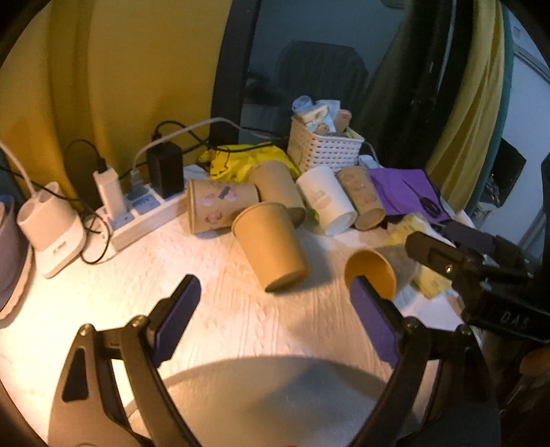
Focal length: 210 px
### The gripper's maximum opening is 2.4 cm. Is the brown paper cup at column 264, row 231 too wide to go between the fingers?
Yes

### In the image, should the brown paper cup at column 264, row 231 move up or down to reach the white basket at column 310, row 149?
Up

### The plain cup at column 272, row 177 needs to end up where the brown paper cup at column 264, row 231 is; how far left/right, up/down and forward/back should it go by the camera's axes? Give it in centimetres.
0.7 cm left, 6.9 cm down, 6.7 cm back

